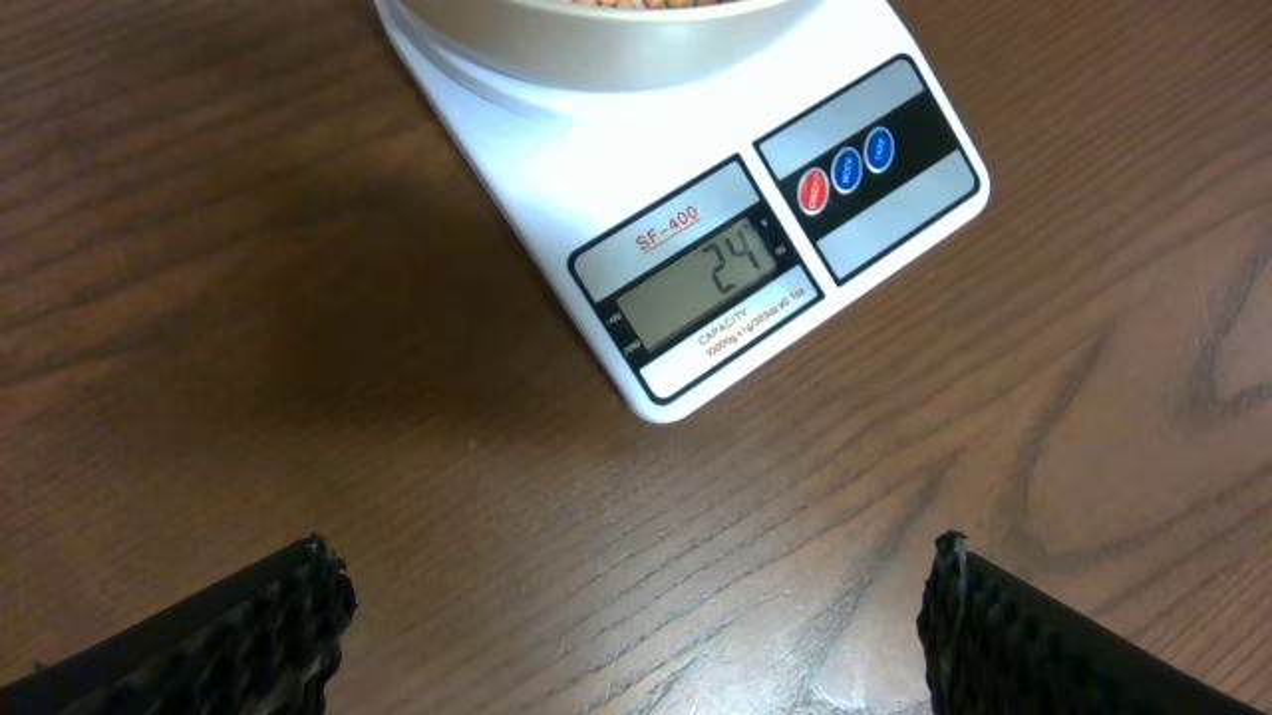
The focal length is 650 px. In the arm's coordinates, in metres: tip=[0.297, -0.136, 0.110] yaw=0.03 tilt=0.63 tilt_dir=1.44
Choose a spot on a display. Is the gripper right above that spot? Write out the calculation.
Display: at (696, 285)
Going straight down, the gripper lands at: (594, 521)
Gap right in the picture ≈ 0.030 m
Gap up in the picture ≈ 0.075 m
Picture right, in the arm's axes = (cos(yaw), sin(yaw)) = (cos(0.03), sin(0.03)) = (1.000, 0.030)
Picture up, in the arm's axes = (-sin(yaw), cos(yaw)) = (-0.030, 1.000)
Move = gap right × picture right + gap up × picture up = 0.030 × (1.000, 0.030) + 0.075 × (-0.030, 1.000) = (0.028, 0.076) m
Goal = tip + move = (0.297, -0.136) + (0.028, 0.076) = (0.325, -0.060) m
Distance to move = √(0.028² + 0.076²) = 0.081 m
Lined up (within 0.02 m)? 0.081 ≥ 0.02, so no
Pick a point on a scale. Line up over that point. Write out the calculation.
Scale: at (718, 201)
Going straight down, the gripper lands at: (594, 521)
Gap right in the picture ≈ 0.036 m
Gap up in the picture ≈ 0.102 m
Picture right, in the arm's axes = (cos(yaw), sin(yaw)) = (cos(0.03), sin(0.03)) = (1.000, 0.030)
Picture up, in the arm's axes = (-sin(yaw), cos(yaw)) = (-0.030, 1.000)
Move = gap right × picture right + gap up × picture up = 0.036 × (1.000, 0.030) + 0.102 × (-0.030, 1.000) = (0.033, 0.103) m
Goal = tip + move = (0.297, -0.136) + (0.033, 0.103) = (0.330, -0.033) m
Distance to move = √(0.033² + 0.103²) = 0.108 m
Lined up already (within 0.02 m)? 0.108 ≥ 0.02, so no
